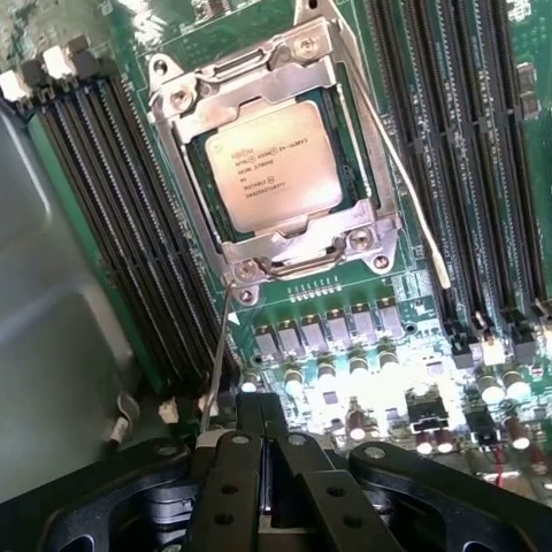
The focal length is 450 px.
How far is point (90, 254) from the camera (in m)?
0.204
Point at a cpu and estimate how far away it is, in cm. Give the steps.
Location: (271, 160)
Endpoints: (216, 185), (331, 147)
Size in pixels = √((331 − 216)² + (185 − 147)²) = 121 px
Physical size ≈ 4.4 cm
Depth = focal length × physical size / size in pixels = 450 × 4.4 / 121 = 16.4 cm
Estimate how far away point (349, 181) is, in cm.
16.5
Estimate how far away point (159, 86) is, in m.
0.167
